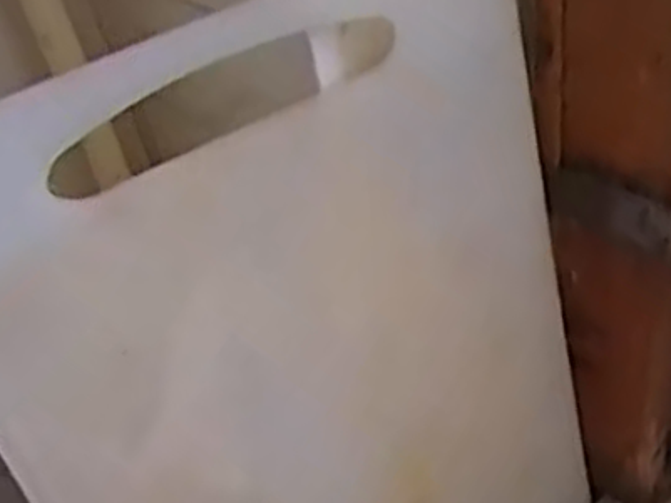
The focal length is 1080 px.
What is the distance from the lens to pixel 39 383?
52.1 centimetres

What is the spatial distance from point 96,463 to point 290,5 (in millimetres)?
238

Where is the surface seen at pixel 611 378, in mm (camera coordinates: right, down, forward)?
(186, 86, 708)

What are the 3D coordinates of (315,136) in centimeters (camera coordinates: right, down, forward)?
(-0.8, -5.6, 53.4)

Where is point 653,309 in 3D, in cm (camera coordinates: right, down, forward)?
(20.0, 3.7, 66.0)

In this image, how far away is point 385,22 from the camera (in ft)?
1.730

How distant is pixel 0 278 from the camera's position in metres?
0.489

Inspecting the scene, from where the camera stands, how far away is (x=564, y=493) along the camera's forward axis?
752 mm

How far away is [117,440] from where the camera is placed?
1.782ft

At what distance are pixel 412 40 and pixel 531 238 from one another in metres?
0.147

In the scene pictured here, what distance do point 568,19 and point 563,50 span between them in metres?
0.021

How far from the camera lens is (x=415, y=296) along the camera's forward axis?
578 millimetres

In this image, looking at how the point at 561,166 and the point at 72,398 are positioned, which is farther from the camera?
the point at 561,166

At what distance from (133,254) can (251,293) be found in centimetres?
6.2

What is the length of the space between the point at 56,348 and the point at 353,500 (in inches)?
8.36

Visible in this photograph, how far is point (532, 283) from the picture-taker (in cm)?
63.4

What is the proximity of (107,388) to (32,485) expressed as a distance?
0.059 m

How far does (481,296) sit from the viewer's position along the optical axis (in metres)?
0.614

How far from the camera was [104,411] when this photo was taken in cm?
53.7
